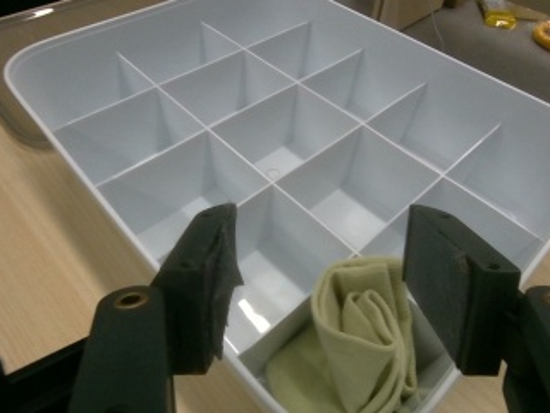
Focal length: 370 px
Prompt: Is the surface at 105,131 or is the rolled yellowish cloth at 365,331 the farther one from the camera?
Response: the surface at 105,131

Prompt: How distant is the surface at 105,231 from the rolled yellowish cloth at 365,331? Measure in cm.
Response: 18.9 centimetres

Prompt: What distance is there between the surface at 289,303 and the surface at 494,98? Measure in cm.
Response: 19.0 centimetres

